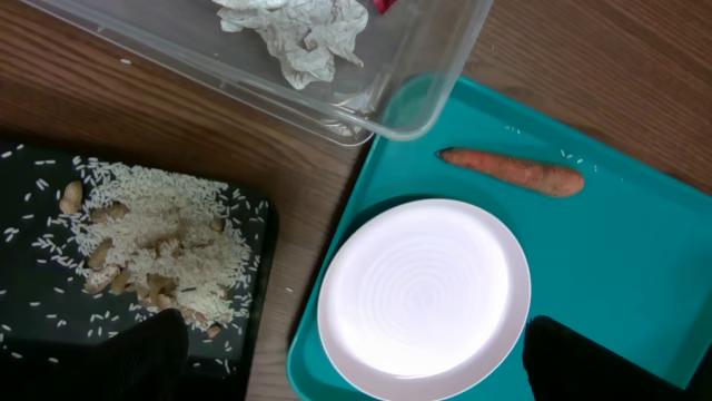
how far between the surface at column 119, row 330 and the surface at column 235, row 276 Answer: Estimated: 4.0 inches.
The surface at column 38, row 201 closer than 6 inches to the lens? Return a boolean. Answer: false
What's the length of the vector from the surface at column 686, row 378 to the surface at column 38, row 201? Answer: approx 24.2 inches
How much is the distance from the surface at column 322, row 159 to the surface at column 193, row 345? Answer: Close to 7.4 inches.
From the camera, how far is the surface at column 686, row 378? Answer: Around 14.8 inches.
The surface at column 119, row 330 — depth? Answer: 11.2 inches or so.
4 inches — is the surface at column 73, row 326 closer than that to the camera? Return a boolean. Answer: false
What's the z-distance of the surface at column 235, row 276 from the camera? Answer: Maybe 11.4 inches.
